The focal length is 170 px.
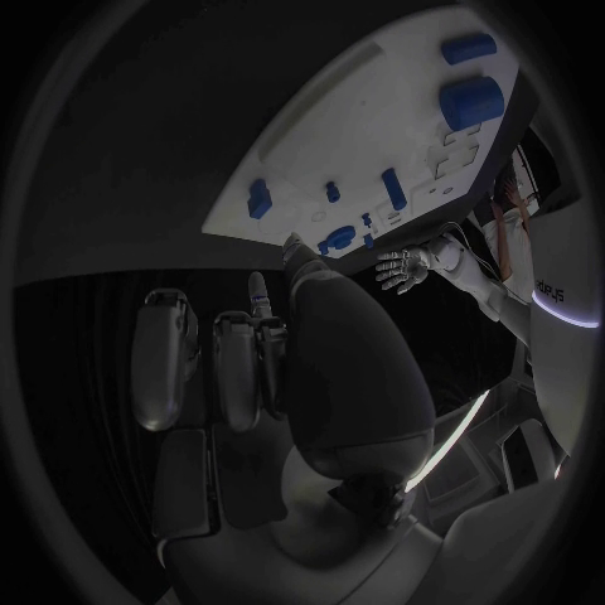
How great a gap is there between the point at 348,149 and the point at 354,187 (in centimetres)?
5.6

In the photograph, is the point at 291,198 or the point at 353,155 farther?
the point at 291,198

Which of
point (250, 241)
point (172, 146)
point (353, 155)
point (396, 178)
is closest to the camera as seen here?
point (172, 146)

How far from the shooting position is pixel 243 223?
19.7 cm

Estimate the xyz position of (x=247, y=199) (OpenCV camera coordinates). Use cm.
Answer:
(-5.4, -8.7, 16.1)

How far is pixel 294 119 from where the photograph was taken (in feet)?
0.29

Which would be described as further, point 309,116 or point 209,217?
point 209,217

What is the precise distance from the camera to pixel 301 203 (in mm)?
198

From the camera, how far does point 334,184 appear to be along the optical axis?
159 millimetres

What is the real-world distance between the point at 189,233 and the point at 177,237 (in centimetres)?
1.8

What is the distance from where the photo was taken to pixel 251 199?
142mm

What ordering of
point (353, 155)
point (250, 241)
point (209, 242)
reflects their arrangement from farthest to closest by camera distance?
point (250, 241), point (209, 242), point (353, 155)

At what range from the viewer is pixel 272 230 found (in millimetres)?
235

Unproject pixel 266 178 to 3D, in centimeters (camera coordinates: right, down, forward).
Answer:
(-3.1, -9.5, 14.4)

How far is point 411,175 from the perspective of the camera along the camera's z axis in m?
0.18

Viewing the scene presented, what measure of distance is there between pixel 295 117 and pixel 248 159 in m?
0.05

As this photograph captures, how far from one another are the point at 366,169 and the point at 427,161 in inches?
4.35

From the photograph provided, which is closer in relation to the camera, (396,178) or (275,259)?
(396,178)

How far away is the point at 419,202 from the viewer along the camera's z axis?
0.823ft

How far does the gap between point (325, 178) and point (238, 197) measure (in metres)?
0.09

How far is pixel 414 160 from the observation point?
15.6 centimetres

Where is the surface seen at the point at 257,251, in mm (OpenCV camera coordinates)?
(-74, -73, 293)

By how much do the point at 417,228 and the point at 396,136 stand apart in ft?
1.42
